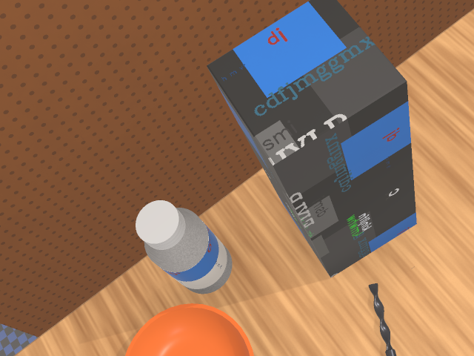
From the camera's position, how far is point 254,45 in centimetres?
34.4

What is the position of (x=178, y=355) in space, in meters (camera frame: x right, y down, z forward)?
(-0.043, 0.132, 0.494)

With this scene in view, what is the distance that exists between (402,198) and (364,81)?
137 millimetres

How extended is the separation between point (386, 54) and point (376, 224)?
2.382ft

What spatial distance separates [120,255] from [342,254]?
69.2 centimetres

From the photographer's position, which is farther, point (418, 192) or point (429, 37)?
point (429, 37)

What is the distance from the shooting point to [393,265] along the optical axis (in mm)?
482

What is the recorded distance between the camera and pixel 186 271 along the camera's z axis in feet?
1.50

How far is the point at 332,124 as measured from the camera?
314 millimetres

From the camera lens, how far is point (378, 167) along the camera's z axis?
1.230 ft

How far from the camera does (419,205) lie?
1.625 feet

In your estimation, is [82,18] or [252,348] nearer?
[252,348]

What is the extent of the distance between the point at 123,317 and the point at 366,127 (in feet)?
0.92

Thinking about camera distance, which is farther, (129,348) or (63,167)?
(63,167)

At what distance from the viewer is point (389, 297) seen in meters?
0.47

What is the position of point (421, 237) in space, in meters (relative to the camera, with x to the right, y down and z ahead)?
(0.135, 0.044, 0.485)

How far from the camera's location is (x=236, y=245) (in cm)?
52.1

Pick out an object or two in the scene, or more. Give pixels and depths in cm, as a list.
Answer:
- bottle (184, 246): 44.0 cm
